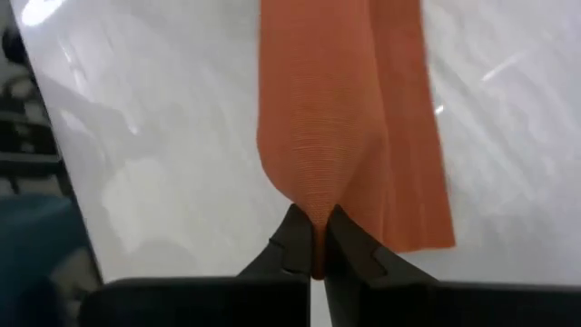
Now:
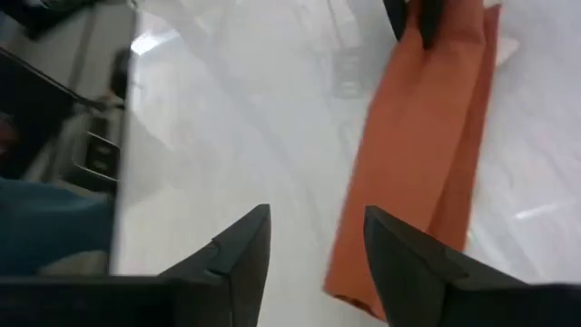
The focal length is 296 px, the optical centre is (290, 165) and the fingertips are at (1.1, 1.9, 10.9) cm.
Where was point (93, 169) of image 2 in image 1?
[21, 154]
